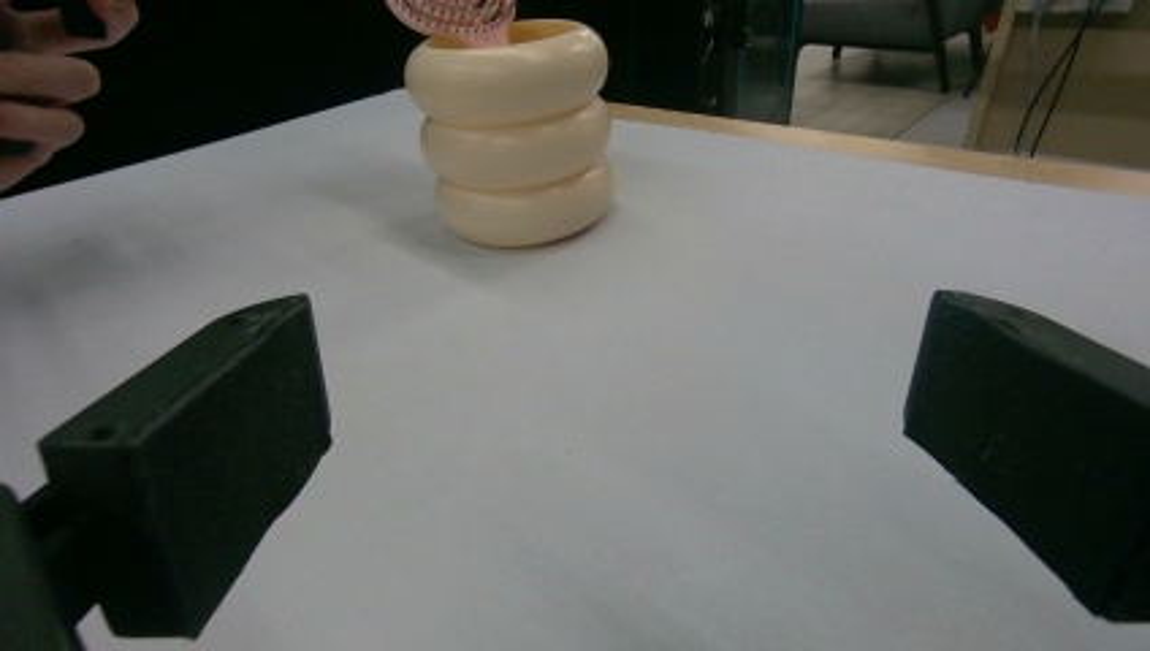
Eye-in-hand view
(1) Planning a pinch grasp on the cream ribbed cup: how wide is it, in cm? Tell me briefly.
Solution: Around 9.5 centimeters across.
